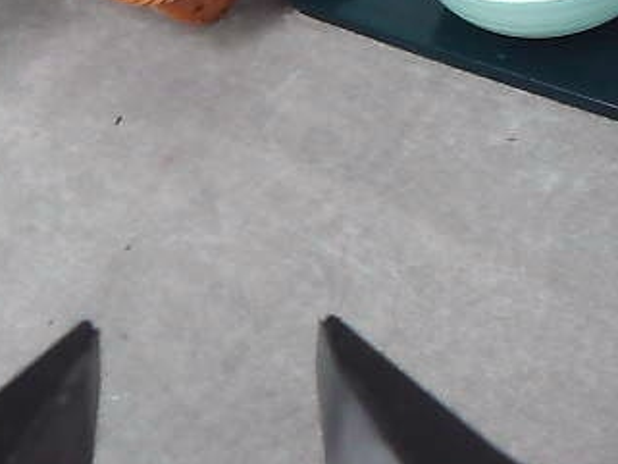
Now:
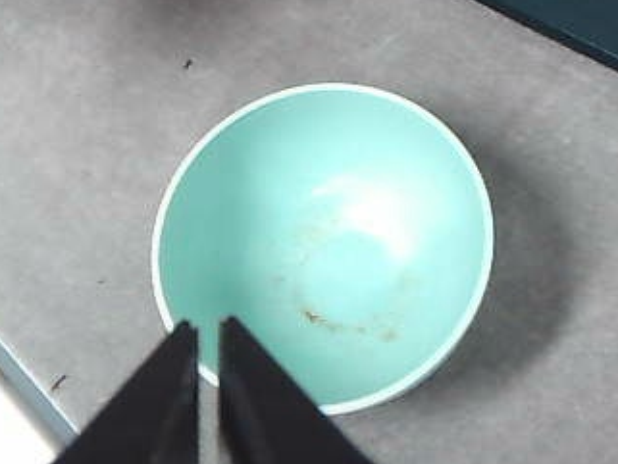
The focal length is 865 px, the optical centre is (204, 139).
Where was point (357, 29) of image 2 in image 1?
[265, 72]
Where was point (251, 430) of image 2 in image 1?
on the gripper
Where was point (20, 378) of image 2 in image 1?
out of view
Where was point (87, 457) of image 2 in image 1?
on the gripper
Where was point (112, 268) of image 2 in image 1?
[60, 309]
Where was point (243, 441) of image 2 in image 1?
on the gripper
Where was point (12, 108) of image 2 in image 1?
out of view
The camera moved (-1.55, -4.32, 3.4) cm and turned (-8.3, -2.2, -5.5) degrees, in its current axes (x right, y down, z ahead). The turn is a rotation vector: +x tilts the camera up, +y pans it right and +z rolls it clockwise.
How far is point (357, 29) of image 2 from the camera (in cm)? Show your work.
Match in image 1: (265, 72)
Lens distortion: small
Corrected for the turn = (265, 72) rotated by (8.3, 2.2, 5.5) degrees = (313, -49)
Parallax in y = -49 − 29 = -78 px
Pixels from centre = -49 − 139 = -188 px
Depth = (focal length × move down − pixels from centre × move ahead) / parallax = (865 × (-4.32) − (-188) × 3.4) / (-78) = (-3736.8 − (-639.2)) / (-78) = -3097.6 / (-78) = 39.7 cm
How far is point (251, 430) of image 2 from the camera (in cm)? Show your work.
Match in image 1: it moves with the camera, so can't triangulate
Estimated depth ≈ 9.0 cm
